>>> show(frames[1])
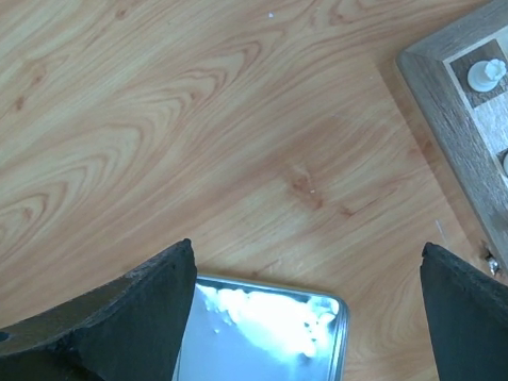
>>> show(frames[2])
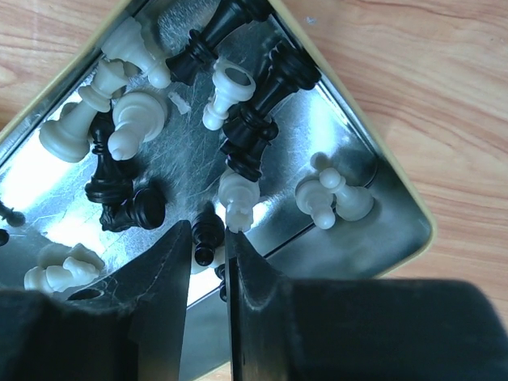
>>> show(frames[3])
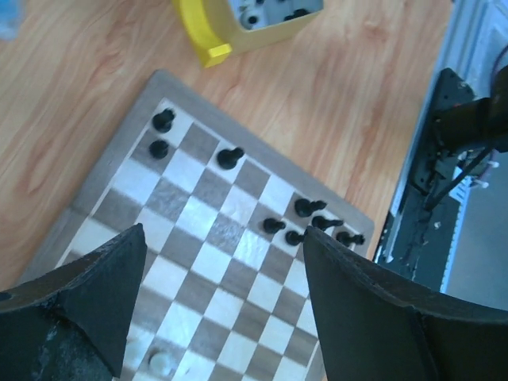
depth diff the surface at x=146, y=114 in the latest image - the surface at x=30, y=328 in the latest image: 23.3 centimeters
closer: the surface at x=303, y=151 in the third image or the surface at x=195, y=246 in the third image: the surface at x=195, y=246 in the third image
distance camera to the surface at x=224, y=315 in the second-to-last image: 17.5 centimeters
